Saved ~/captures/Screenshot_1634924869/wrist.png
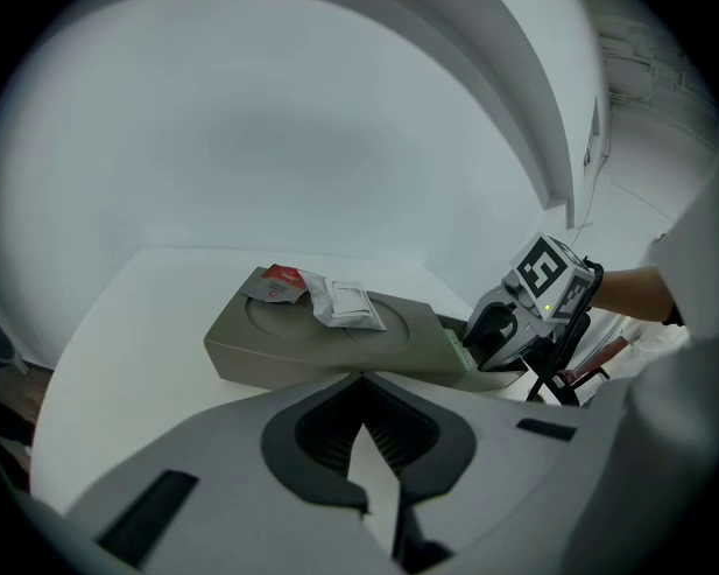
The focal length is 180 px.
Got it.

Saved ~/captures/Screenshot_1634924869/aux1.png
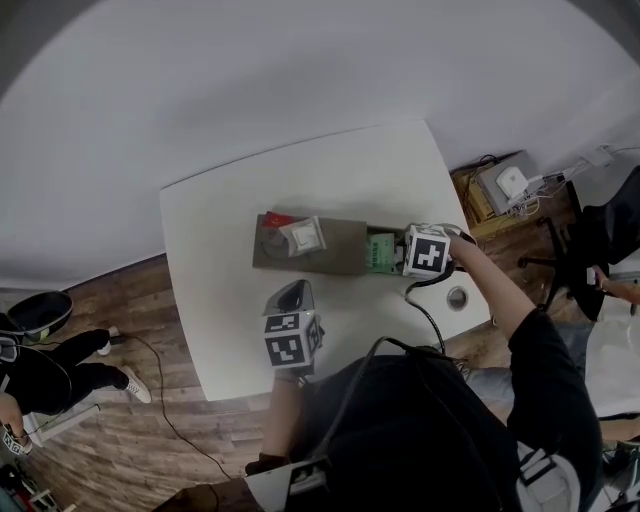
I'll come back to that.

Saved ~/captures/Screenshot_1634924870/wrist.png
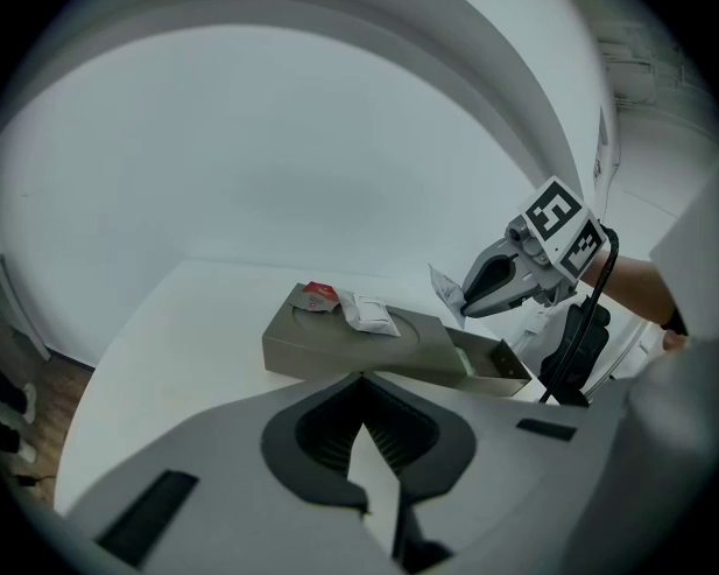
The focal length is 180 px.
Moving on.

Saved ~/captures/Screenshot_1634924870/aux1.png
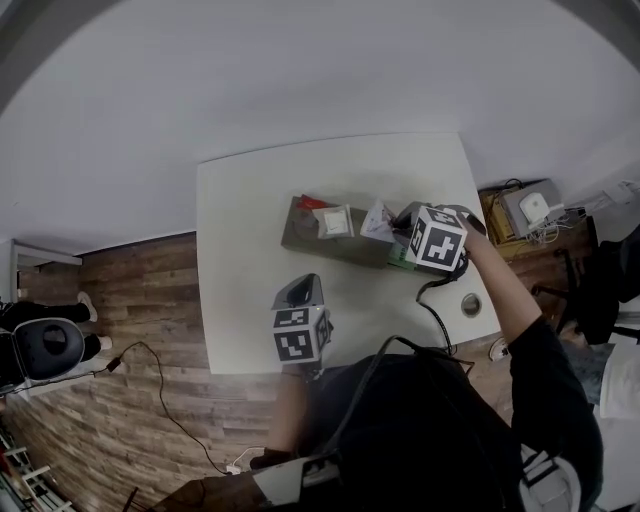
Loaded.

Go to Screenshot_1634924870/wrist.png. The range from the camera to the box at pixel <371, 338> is 20.8 centimeters.
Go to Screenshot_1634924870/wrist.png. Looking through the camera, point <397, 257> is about 53.1 centimeters away.
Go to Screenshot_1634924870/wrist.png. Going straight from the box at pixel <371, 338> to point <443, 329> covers 13.4 centimeters.
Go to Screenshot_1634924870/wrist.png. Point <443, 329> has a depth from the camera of 26.4 centimeters.
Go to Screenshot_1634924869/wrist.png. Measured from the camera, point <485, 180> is 49.1 centimeters away.
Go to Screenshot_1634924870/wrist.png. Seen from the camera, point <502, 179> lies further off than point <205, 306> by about 24.1 centimeters.
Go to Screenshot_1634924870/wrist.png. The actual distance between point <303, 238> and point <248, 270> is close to 15.3 centimeters.
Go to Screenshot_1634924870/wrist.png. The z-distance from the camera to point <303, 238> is 41.8 centimeters.
